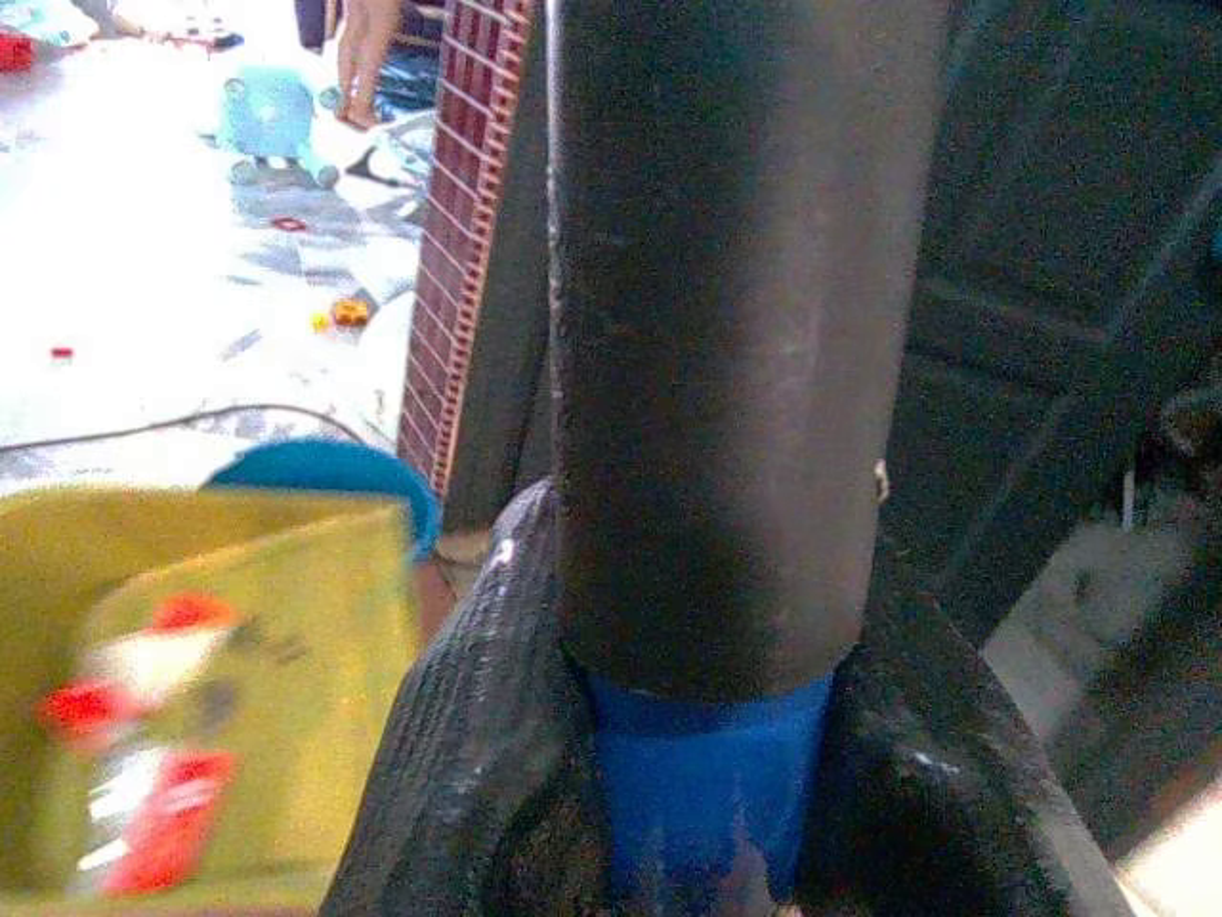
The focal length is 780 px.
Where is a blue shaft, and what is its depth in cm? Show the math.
Position in the image: (711, 786)
Edges: (606, 795), (812, 795)
Apparent span = 812 - 606 = 206 px
Physical span ≈ 1.7 cm
Distance = focal length * physical span / apparent span = 780 * 1.7 / 206 = 6.4 cm
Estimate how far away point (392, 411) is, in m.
1.37
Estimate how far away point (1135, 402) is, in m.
0.97
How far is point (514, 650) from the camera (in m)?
0.06
